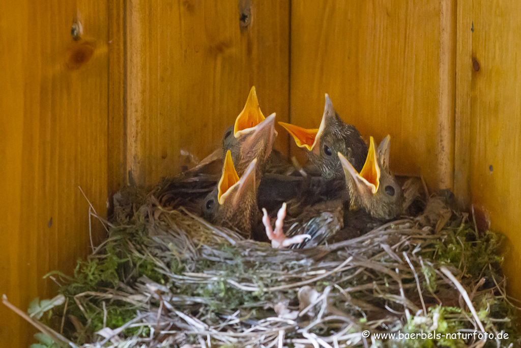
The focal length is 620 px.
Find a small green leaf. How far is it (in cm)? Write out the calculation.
Location: (44, 305)
Edge pixels: (27, 312), (64, 297)
Size in pixels = √((64 − 27)² + (312 − 297)²) = 40 px
Real size ≈ 1.5 cm
Depth = focal length × real size ÷ size in pixels = 620 × 1.5 ÷ 40 = 23.2 cm
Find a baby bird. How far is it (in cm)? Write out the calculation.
Location: (251, 137)
Edge pixels: (240, 175), (254, 86)
Size in pixels = √((254 − 240)² + (175 − 86)²) = 90 px
Real size ≈ 4.2 cm
Depth = focal length × real size ÷ size in pixels = 620 × 4.2 ÷ 90 = 28.9 cm
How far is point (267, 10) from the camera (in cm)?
33.8
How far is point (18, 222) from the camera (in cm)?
23.1
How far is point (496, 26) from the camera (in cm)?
25.9
